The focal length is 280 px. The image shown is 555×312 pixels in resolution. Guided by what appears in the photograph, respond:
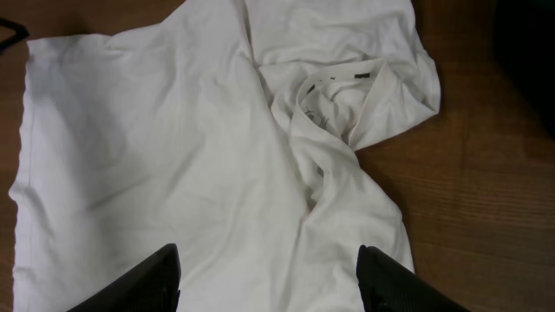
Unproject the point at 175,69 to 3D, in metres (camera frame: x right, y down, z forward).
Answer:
(-0.129, -0.111, 0.364)

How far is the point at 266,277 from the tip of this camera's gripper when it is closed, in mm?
221

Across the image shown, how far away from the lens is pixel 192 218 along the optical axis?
1.098ft

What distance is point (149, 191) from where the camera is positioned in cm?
35.9

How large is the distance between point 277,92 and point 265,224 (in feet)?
0.482

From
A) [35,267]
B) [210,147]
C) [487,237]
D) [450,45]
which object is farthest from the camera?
[35,267]

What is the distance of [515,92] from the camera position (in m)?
0.246

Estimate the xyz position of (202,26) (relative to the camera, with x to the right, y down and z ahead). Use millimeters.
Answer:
(-93, -165, 358)

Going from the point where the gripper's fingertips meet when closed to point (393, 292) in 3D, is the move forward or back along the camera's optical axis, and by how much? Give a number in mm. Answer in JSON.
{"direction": "back", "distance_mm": 25}

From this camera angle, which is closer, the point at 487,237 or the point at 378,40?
the point at 487,237

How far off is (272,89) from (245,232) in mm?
163

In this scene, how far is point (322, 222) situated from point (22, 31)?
0.479 metres

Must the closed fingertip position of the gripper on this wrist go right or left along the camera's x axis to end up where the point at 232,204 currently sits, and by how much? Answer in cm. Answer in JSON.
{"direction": "left", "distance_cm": 4.7}

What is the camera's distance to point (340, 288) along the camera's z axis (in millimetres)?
249

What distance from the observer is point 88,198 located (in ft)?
1.280

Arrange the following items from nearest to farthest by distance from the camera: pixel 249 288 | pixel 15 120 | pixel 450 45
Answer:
pixel 450 45 < pixel 249 288 < pixel 15 120

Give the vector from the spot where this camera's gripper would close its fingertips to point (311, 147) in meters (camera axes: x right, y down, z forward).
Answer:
(0.035, -0.042, 0.174)

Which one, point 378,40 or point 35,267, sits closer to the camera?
point 378,40

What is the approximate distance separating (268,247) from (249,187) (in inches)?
2.65

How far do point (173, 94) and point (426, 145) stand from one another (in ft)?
0.982

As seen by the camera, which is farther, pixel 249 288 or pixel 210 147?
pixel 210 147

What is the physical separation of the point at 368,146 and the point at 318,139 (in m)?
0.051

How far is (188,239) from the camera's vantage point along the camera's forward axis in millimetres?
333

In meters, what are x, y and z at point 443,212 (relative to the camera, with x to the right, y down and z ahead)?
(0.154, 0.053, 0.255)

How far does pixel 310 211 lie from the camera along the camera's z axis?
28.1cm

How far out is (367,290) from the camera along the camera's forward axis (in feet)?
0.285

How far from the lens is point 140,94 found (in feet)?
1.243
